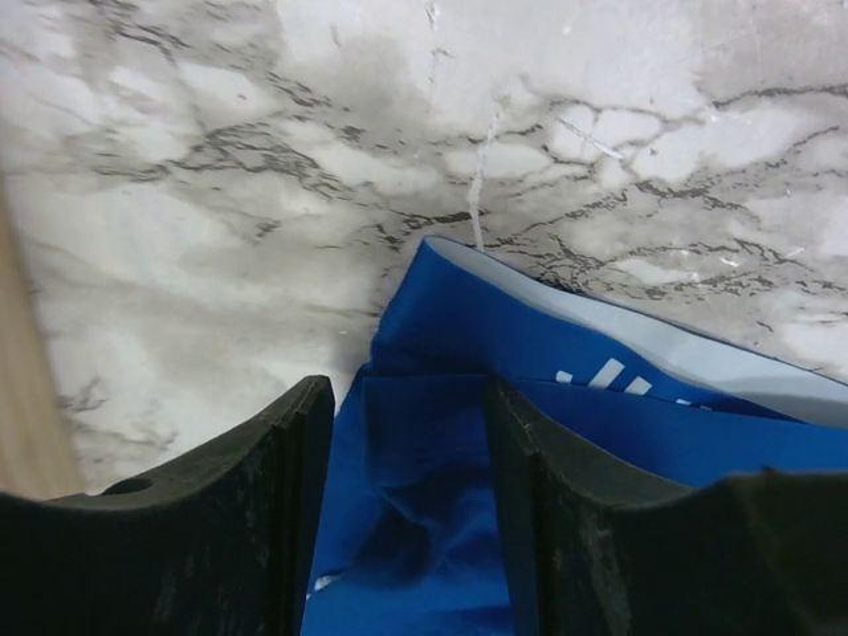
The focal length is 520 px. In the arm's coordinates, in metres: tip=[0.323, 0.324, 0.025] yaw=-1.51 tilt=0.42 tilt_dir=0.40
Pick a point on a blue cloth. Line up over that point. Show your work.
Blue cloth: pixel (407, 530)
Spot straight below the gripper: (407, 389)
Error right in the image ≈ -0.002 m
Error up in the image ≈ -0.056 m
Image right, in the arm's axes = (cos(yaw), sin(yaw)) = (cos(-1.51), sin(-1.51)) = (0.061, -0.998)
Image up, in the arm's axes = (-sin(yaw), cos(yaw)) = (0.998, 0.061)
Move = error right × image right + error up × image up = -0.002 × (0.061, -0.998) + (-0.056) × (0.998, 0.061) = (-0.056, -0.001) m
Goal = tip + move = (0.323, 0.324) + (-0.056, -0.001) = (0.267, 0.323) m
Length of the move = √((-0.056)² + (-0.001)²) = 0.056 m
Lined up to begin with (within 0.02 m)? 0.056 ≥ 0.02, so no
